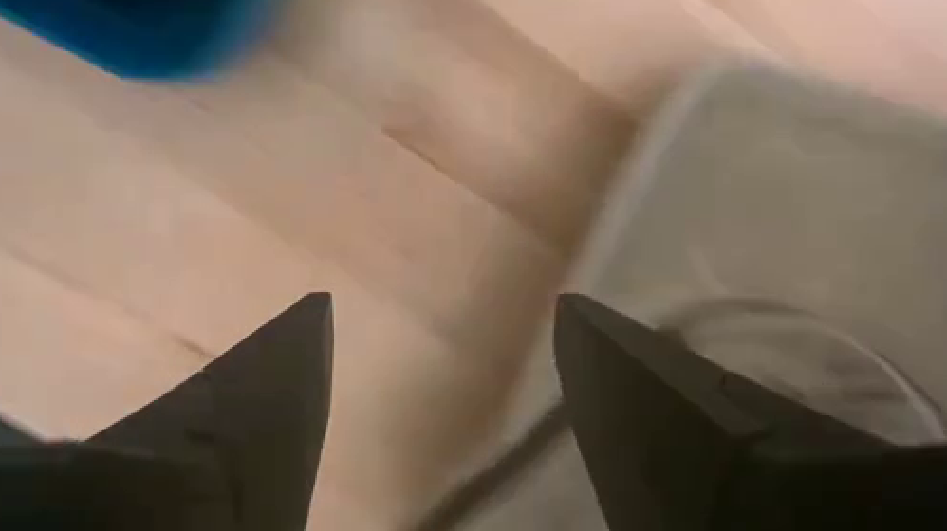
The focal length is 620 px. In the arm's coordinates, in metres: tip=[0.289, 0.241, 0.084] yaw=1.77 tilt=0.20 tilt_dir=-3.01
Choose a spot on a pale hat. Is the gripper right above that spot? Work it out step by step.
Pale hat: at (796, 228)
Spot straight below the gripper: (420, 225)
Error right in the image ≈ 0.126 m
Error up in the image ≈ -0.002 m
Image right, in the arm's axes = (cos(yaw), sin(yaw)) = (cos(1.77), sin(1.77)) = (-0.198, 0.980)
Image up, in the arm's axes = (-sin(yaw), cos(yaw)) = (-0.980, -0.198)
Move = error right × image right + error up × image up = 0.126 × (-0.198, 0.980) + (-0.002) × (-0.980, -0.198) = (-0.023, 0.124) m
Goal = tip + move = (0.289, 0.241) + (-0.023, 0.124) = (0.266, 0.365) m
Distance to move = √((-0.023)² + 0.124²) = 0.126 m
Lined up (within 0.02 m)? 0.126 ≥ 0.02, so no
